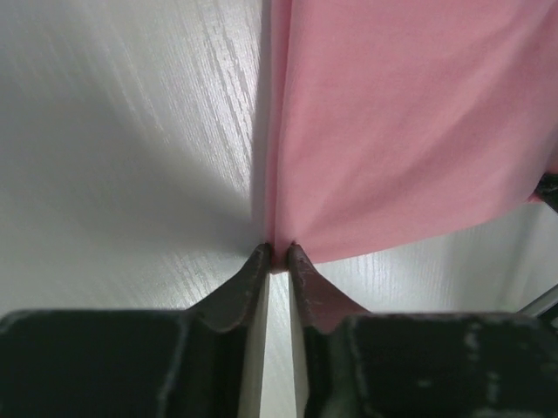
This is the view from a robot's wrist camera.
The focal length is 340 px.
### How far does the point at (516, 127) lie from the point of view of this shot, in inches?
7.3 in

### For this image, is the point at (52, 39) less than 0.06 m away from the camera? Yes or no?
no

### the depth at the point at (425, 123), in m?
0.156 m

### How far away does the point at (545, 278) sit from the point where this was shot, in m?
0.332 m

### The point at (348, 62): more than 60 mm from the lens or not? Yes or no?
yes

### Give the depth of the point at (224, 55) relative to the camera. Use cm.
10.2 cm

